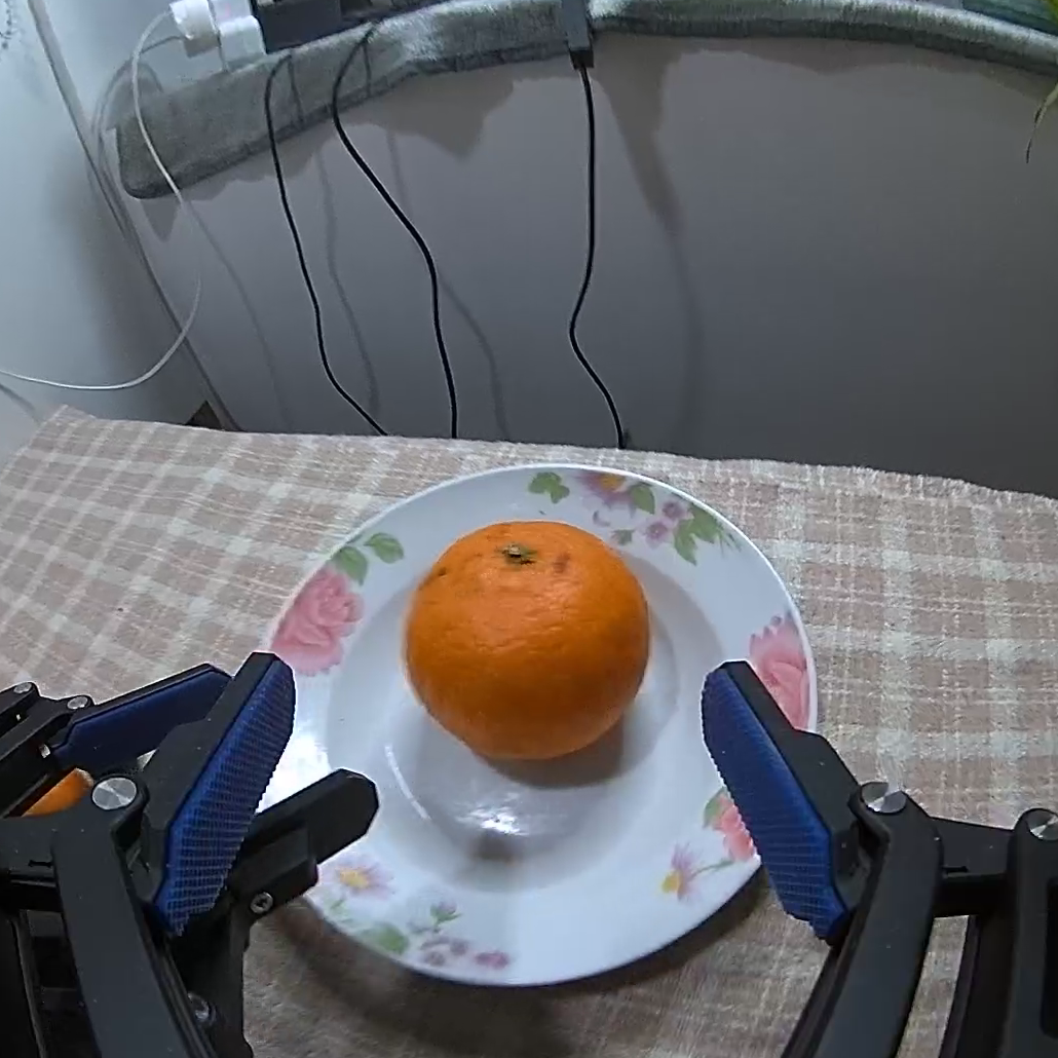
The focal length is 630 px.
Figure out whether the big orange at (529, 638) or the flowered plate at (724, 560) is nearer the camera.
the big orange

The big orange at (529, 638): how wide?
70 mm

